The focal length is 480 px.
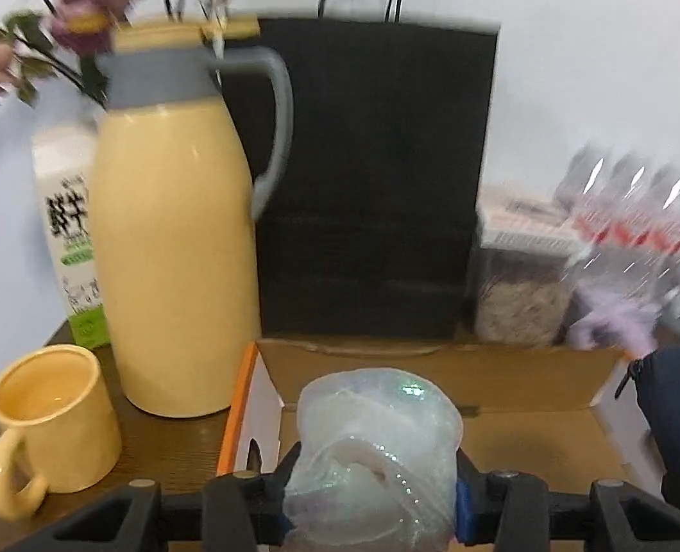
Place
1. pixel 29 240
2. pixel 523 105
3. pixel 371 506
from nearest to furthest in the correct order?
pixel 371 506, pixel 523 105, pixel 29 240

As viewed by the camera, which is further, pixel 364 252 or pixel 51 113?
pixel 51 113

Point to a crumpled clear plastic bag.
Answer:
[378,453]

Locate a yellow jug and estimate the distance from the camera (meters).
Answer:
(176, 267), 0.339 meters

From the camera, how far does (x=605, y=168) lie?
0.531 meters

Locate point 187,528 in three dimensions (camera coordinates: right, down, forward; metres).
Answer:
(-0.035, 0.054, 0.090)

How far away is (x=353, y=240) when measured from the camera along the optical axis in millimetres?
484

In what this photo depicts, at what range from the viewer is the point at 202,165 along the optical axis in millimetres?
327

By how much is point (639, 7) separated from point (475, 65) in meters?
0.297

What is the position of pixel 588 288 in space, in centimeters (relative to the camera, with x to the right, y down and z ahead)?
(29.3, 0.9, 51.5)

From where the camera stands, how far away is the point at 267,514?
0.093 m

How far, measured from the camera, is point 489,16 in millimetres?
480

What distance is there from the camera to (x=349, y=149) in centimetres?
45.3

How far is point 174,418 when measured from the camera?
0.383m

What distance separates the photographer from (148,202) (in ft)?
1.037

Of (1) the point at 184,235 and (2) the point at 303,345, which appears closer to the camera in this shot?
(1) the point at 184,235

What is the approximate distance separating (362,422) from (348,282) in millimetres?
386

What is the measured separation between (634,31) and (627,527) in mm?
622

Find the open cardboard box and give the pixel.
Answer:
[509, 383]

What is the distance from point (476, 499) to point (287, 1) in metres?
0.541
